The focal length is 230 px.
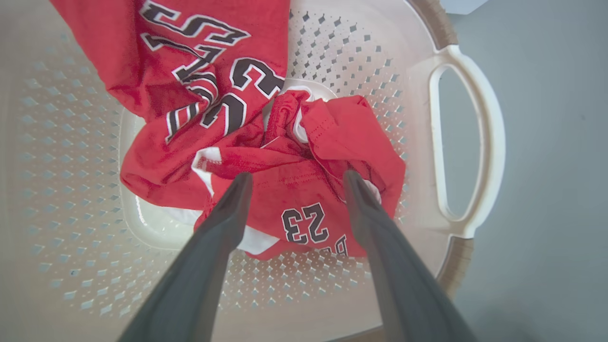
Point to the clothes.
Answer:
[304, 190]

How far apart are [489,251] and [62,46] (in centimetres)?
51.3

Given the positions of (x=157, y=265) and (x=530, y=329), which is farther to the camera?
(x=530, y=329)

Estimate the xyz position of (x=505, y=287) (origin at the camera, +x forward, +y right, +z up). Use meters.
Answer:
(0.319, 0.291, -0.175)

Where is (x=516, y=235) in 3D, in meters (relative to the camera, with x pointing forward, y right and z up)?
(0.324, 0.311, -0.103)

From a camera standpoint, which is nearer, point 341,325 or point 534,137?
point 341,325

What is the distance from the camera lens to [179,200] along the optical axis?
0.202 metres

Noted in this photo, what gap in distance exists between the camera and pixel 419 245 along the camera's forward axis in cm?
16.8

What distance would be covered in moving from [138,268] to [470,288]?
40.6cm

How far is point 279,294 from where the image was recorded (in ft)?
0.600

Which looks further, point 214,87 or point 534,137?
point 534,137

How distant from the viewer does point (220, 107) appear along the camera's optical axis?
19.2cm

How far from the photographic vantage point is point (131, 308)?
17.0 cm

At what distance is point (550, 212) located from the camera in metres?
0.330

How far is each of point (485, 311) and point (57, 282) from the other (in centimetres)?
47.7

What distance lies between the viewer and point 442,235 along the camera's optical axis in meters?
0.154

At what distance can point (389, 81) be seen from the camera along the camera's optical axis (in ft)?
0.661

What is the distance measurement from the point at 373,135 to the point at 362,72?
0.276ft
